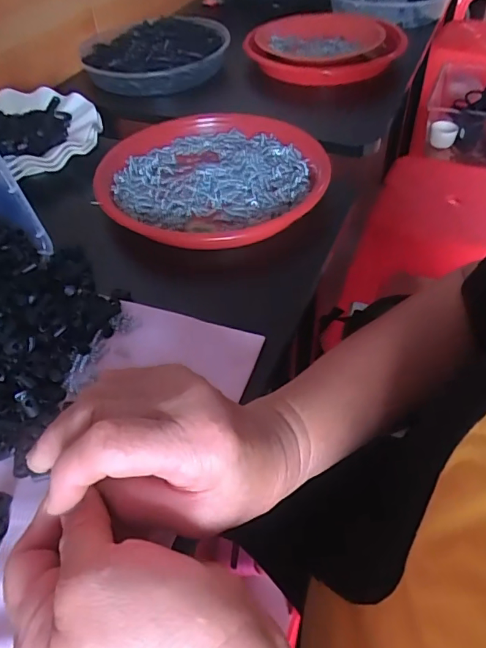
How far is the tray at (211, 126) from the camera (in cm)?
50.4
